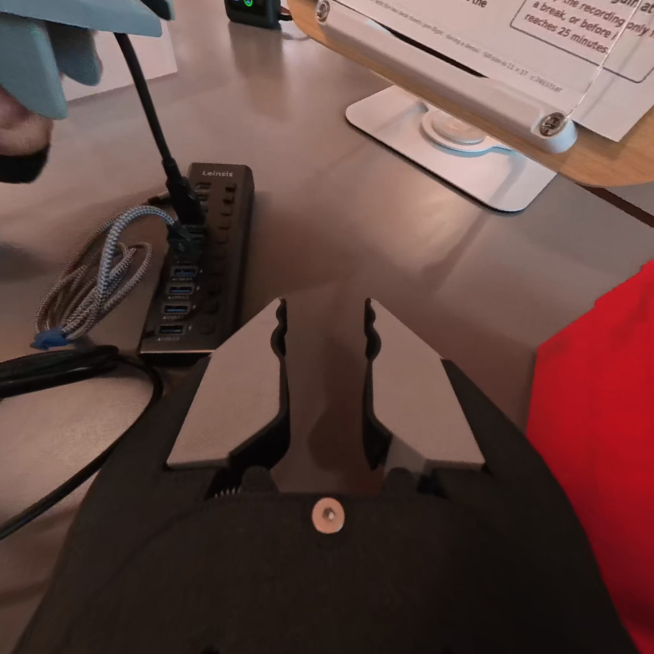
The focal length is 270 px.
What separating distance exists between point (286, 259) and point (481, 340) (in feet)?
0.514

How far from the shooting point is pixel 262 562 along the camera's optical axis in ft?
0.144

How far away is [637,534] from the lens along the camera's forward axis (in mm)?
87

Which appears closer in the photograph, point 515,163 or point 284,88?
point 515,163

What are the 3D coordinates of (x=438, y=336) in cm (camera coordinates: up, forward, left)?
(-0.6, 19.5, -7.9)

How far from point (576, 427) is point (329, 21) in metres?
0.314

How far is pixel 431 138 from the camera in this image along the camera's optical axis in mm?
302

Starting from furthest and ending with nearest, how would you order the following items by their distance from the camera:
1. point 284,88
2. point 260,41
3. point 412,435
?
point 260,41, point 284,88, point 412,435

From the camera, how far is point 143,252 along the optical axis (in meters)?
0.206

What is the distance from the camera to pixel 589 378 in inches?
5.23

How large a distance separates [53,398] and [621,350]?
28.8 centimetres

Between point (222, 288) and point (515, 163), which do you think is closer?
point (222, 288)

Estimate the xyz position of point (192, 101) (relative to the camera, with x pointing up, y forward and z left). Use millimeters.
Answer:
(252, 307, 150)

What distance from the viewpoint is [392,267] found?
0.725ft

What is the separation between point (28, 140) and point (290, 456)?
0.722 ft

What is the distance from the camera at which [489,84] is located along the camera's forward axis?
0.172 metres

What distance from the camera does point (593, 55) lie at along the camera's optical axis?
156 millimetres

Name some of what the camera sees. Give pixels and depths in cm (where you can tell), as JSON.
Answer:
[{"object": "black multi-port hub", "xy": [226, 254], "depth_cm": 18.2}, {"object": "grey table", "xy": [354, 230], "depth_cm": 23.6}, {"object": "grey braided cable", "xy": [88, 283]}]
